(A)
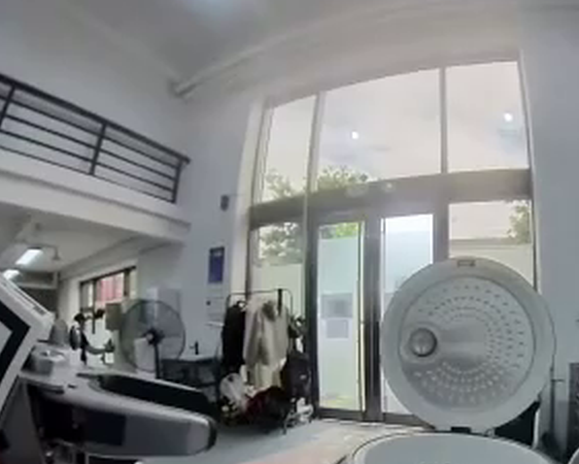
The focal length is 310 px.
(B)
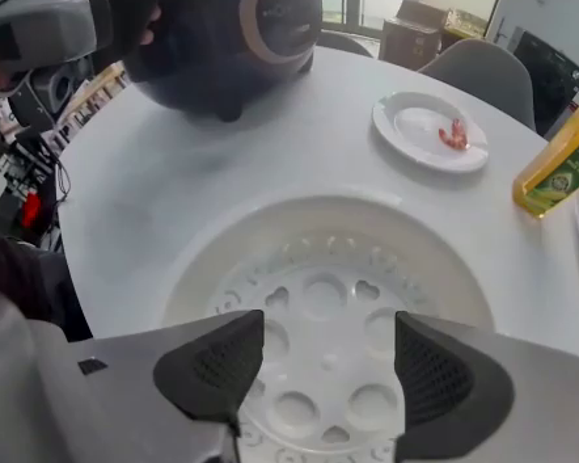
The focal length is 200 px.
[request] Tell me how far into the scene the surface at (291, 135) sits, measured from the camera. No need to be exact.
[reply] Estimated at 0.4 metres.
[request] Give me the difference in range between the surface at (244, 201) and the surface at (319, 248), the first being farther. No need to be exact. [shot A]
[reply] 1.1 metres more distance.
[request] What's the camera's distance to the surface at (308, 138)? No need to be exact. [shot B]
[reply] Maybe 0.4 metres.
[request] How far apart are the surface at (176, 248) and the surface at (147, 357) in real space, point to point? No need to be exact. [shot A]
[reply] It comes to 2.6 metres.
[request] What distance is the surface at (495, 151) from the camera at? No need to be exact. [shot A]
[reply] Roughly 4.5 metres from the viewpoint.
